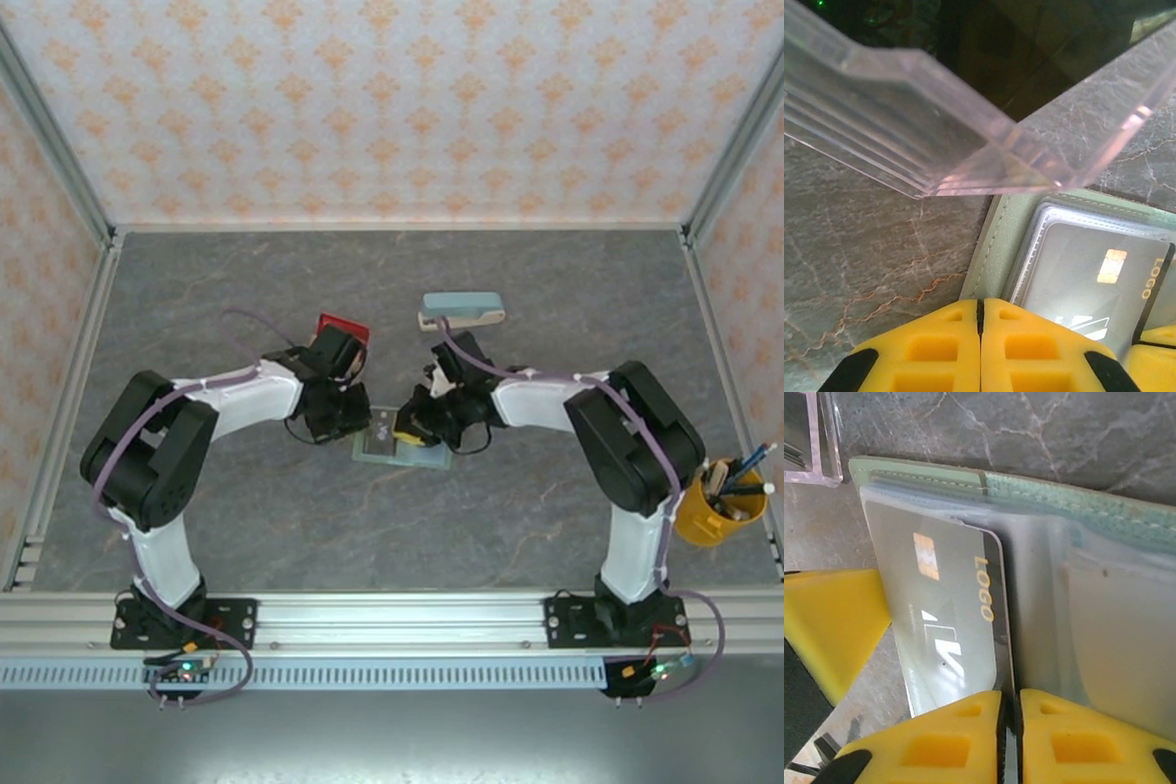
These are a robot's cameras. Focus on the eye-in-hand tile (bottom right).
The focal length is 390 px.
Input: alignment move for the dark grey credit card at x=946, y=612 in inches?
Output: Left 0.6 inches and up 0.7 inches.
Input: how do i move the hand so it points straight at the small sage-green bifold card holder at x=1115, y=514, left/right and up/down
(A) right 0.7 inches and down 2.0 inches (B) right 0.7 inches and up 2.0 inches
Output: (B)
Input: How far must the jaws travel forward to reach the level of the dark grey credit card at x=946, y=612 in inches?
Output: 0.5 inches.
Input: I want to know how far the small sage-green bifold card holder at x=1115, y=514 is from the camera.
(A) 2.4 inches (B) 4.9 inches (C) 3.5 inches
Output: (A)
